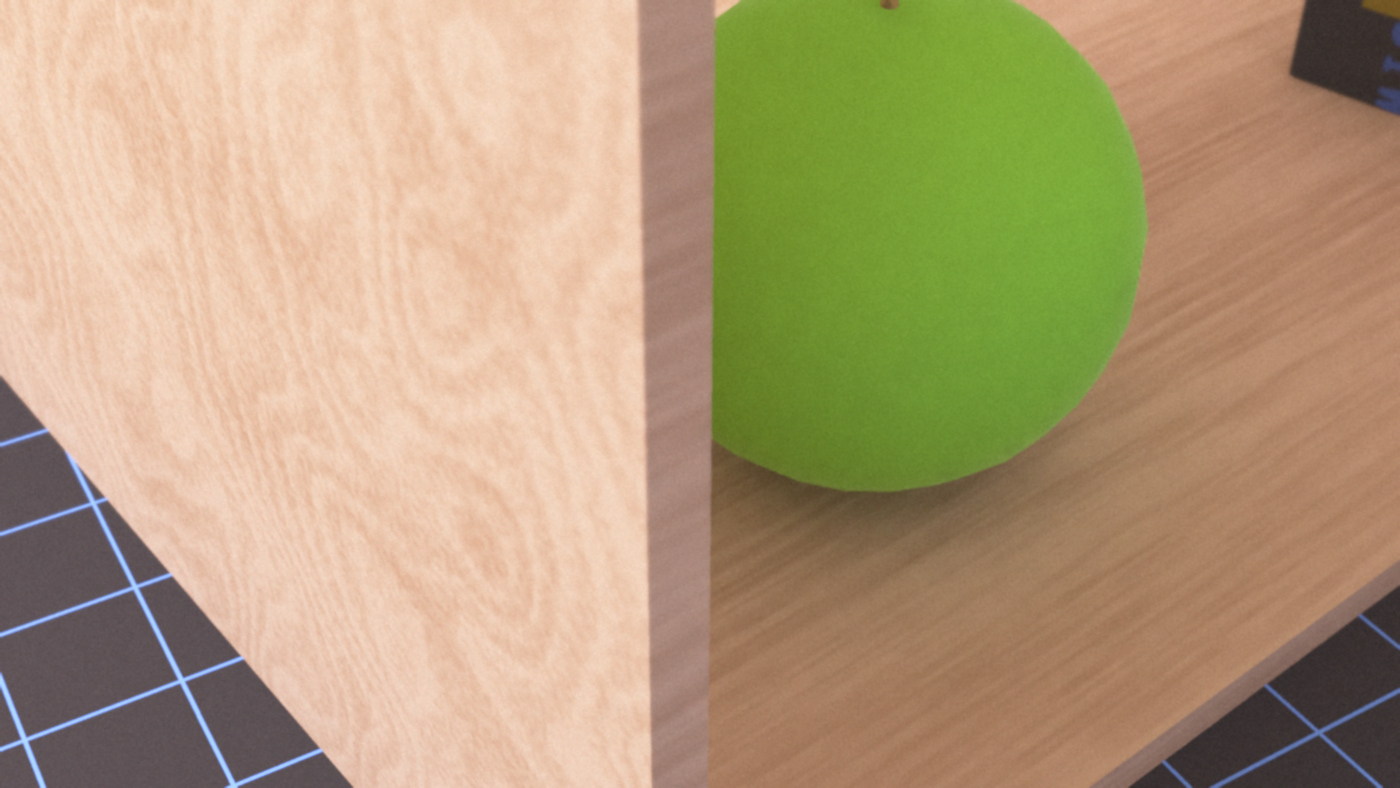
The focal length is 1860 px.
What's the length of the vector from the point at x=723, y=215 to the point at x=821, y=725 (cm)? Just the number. 6.8
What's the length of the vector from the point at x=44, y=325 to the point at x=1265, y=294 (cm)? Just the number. 20.0
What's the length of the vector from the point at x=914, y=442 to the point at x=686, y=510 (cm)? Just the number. 10.1
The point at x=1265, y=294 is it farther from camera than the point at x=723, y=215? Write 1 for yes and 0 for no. 1
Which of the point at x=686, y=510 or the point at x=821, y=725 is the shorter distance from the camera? point at x=686, y=510
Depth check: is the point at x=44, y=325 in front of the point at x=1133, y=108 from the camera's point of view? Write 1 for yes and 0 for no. 1
